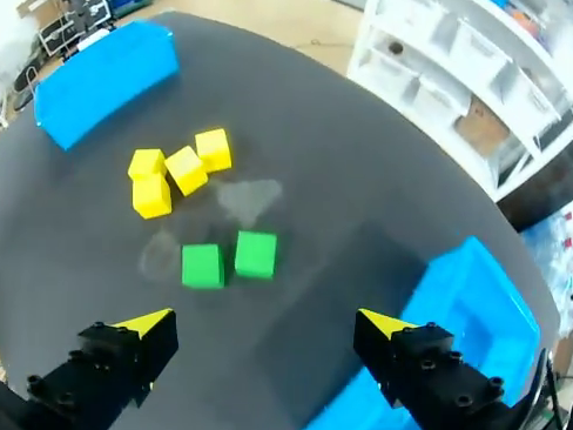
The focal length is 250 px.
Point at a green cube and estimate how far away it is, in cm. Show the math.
Position in the image: (257, 247)
Endpoints: (253, 276), (257, 233)
Size in pixels = √((257 - 253)² + (276 - 233)²) = 43 px
True size ≈ 3.4 cm
Distance from the camera = focal length × true size / size in pixels = 250 × 3.4 / 43 = 19.8 cm
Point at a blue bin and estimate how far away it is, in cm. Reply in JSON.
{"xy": [466, 293], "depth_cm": 19.4}
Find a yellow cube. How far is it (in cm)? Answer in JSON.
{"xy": [213, 147], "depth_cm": 22.5}
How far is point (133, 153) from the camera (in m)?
0.25
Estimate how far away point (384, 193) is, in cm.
24.7
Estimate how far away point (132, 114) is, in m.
0.28
